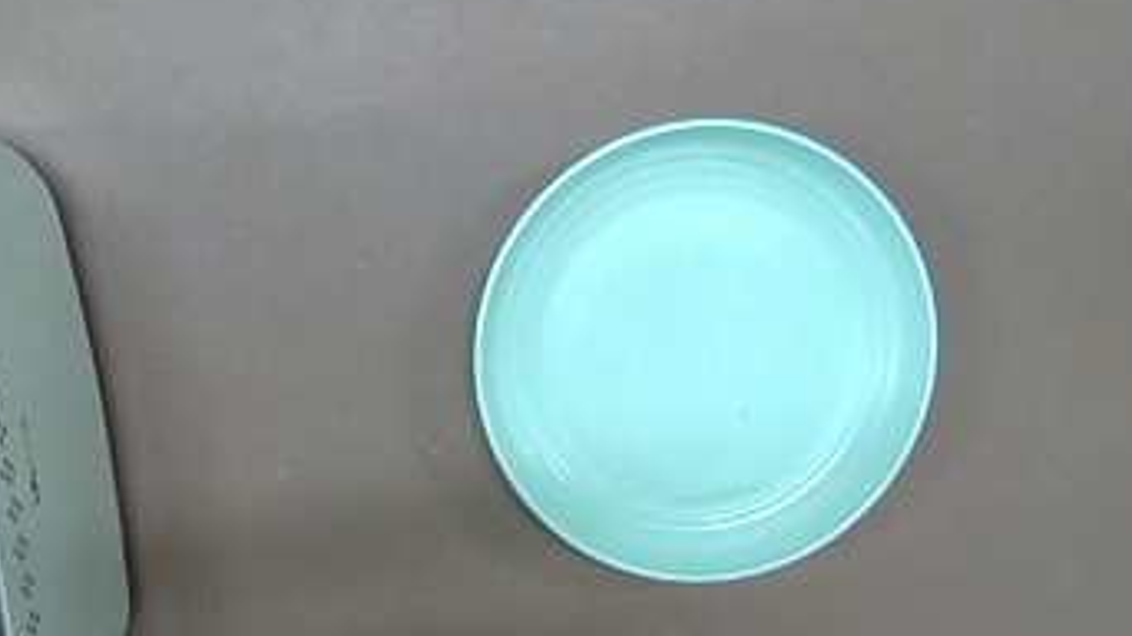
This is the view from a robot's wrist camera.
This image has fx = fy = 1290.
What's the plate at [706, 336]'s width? 20.0 cm
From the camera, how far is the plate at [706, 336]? 56.5 cm
